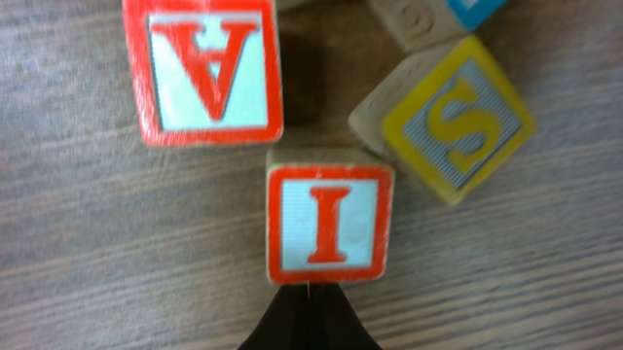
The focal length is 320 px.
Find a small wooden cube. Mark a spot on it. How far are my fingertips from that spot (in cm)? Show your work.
Where the fingertips would meet: pixel (309, 287), depth ≈ 9.5 cm
Small wooden cube: pixel (444, 120), depth ≈ 7.3 cm
Ahead = object depth - fingertip depth = 7.3 - 9.5 = -2.2 cm
Right of the fingertips ≈ 3.2 cm
Down from the fingertips ≈ -4.7 cm
Total distance = √(ahead² + right² + down²) = √((-2.2)² + 3.2² + (-4.7)²) = 6.1 cm
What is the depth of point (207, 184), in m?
0.10
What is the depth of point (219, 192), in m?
0.10
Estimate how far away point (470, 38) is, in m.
0.07
